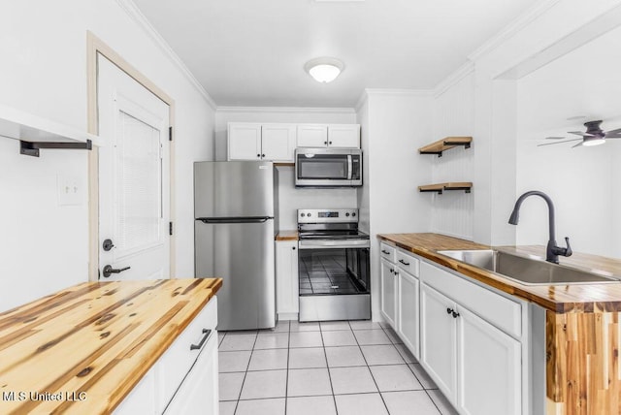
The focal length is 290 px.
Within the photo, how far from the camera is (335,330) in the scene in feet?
9.29

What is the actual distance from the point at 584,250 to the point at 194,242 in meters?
4.10

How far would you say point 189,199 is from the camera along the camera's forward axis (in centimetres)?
269

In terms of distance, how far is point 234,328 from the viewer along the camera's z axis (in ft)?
9.23

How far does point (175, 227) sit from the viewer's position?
2.30 m

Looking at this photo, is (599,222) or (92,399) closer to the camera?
(92,399)

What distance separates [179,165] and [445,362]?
2.39 metres

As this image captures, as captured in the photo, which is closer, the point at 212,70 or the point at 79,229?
the point at 79,229

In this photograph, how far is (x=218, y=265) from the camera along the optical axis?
279 cm

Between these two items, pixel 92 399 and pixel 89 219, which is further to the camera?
pixel 89 219

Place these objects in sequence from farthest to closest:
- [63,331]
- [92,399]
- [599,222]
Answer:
[599,222]
[63,331]
[92,399]

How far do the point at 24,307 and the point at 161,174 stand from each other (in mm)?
1297

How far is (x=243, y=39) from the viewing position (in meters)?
2.11

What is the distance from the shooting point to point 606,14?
143cm

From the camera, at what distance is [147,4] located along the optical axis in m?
1.73

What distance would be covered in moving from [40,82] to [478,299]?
2073mm

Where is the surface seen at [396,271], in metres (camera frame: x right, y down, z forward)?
(0.74, 0.55, 2.50)

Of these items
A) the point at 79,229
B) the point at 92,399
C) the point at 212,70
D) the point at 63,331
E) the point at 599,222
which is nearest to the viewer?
the point at 92,399

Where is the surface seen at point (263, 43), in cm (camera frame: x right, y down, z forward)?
(-35, -122, 216)

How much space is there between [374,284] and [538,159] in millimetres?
1815

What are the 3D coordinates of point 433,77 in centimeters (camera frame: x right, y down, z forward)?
(118, -126, 280)

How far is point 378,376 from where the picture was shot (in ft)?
6.82

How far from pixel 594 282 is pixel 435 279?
76 cm
